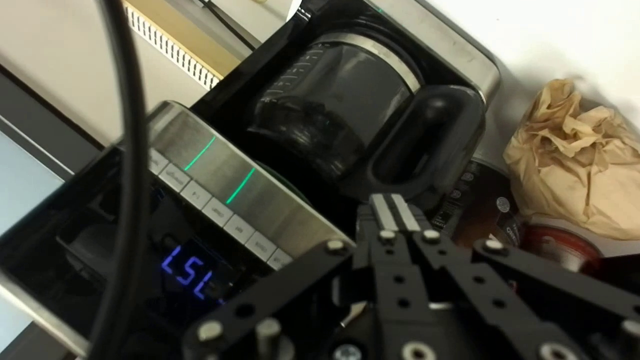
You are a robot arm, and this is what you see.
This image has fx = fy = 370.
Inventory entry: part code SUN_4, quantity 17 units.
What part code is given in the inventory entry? The part code is SUN_4.
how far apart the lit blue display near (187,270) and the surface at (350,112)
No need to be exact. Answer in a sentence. That's roughly 18 centimeters.
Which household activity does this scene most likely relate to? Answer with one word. Coffee-making
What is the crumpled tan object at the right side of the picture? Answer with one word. Bag
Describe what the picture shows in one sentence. A black robotic gripper is in front of a black and silver coffee maker with a glass carafe and a lit blue display, with a crumpled brown paper bag on the right.
